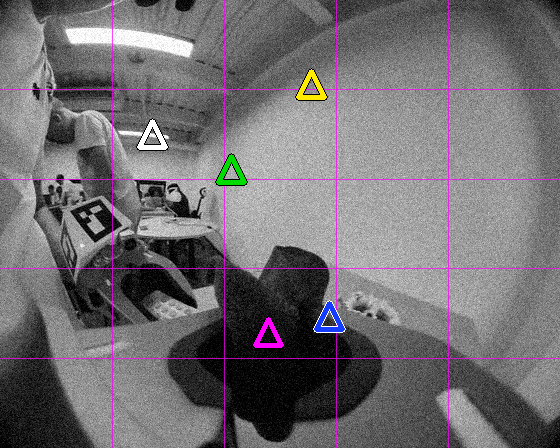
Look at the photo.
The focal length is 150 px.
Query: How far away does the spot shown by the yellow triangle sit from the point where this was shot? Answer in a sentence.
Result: In camera coordinates, the spot shown by the yellow triangle has a depth of 3.1 feet.
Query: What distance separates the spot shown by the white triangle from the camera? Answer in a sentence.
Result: From the look of it, the spot shown by the white triangle is 10.0 feet from the camera.
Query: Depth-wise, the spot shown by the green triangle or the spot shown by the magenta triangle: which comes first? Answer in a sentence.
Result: Between the spot shown by the green triangle and the spot shown by the magenta triangle, the one more in the foreground is the spot shown by the magenta triangle.
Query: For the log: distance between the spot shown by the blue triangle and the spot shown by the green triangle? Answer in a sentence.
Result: The actual distance between the spot shown by the blue triangle and the spot shown by the green triangle is close to 7.5 feet.
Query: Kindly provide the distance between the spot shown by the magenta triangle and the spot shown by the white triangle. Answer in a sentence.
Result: The actual distance between the spot shown by the magenta triangle and the spot shown by the white triangle is close to 16.4 feet.
